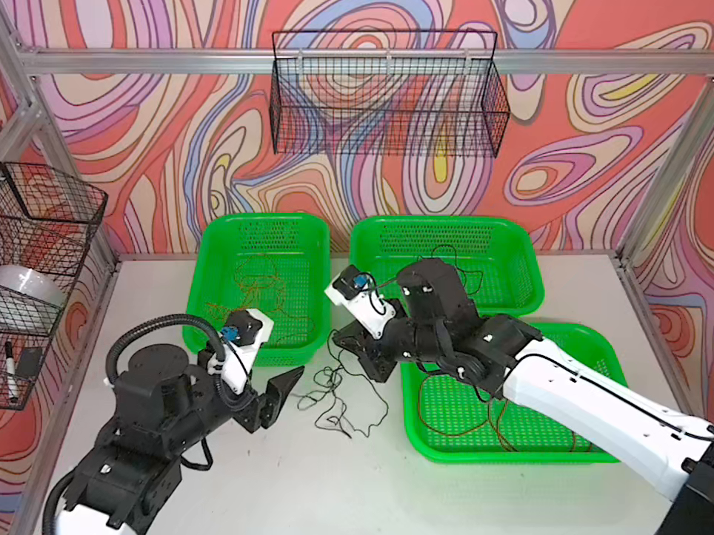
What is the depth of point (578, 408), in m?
0.515
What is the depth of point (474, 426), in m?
0.962
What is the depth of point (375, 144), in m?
1.091
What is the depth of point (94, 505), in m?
0.481
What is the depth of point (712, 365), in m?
1.005
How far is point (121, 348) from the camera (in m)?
0.476
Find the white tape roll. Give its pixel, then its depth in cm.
(14, 292), 70.7 cm
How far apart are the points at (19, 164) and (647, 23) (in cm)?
104.7
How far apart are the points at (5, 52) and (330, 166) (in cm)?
58.6
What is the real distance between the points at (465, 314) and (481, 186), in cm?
63.1
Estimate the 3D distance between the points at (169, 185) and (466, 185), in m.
0.628
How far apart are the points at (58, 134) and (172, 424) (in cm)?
75.3
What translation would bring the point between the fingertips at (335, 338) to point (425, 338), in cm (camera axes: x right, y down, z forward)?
11.0, -0.8, -13.4
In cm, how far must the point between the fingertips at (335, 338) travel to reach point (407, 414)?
19.8
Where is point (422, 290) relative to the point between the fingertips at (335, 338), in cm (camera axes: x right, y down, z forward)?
10.1, -6.3, -17.5
